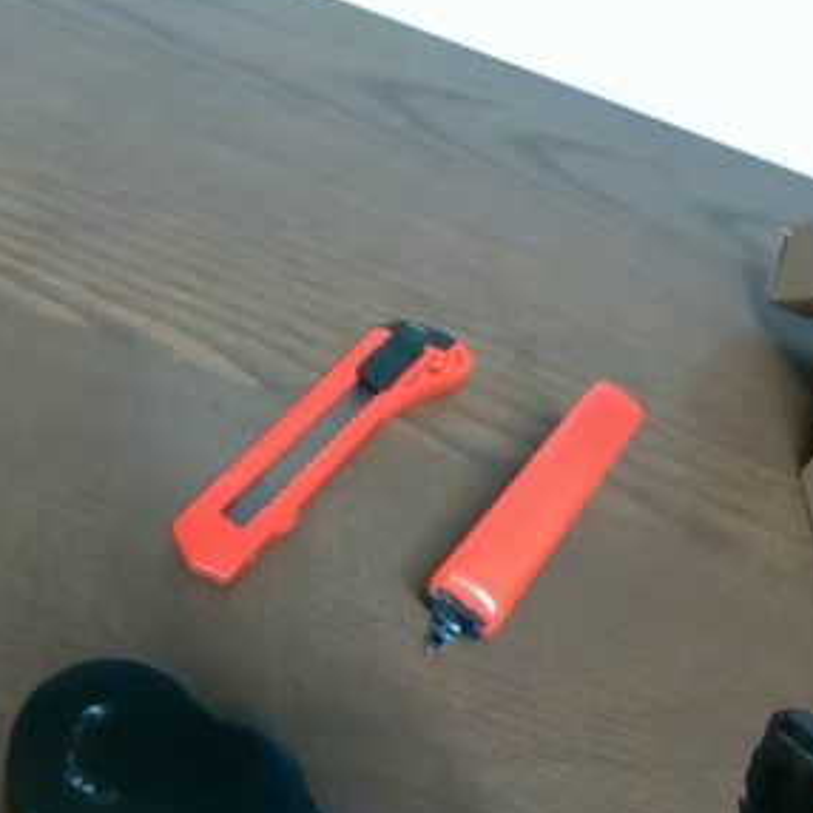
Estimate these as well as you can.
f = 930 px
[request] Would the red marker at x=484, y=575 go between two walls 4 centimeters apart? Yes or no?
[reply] Yes.
